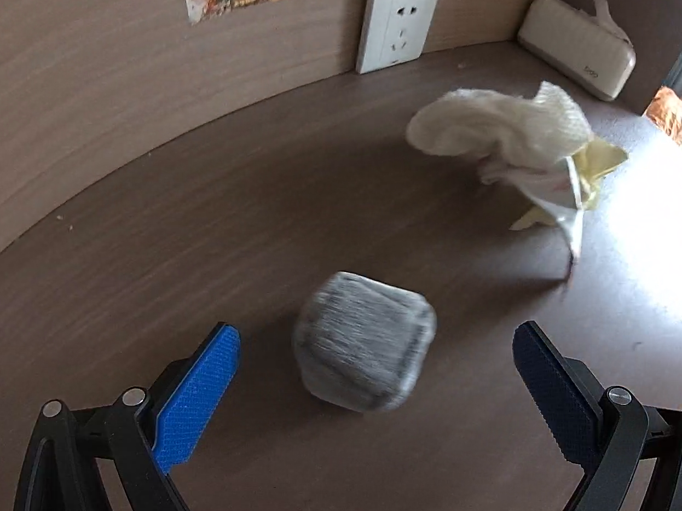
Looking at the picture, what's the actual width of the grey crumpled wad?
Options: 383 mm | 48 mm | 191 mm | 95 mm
48 mm

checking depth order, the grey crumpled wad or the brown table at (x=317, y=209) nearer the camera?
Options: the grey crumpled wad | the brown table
the grey crumpled wad

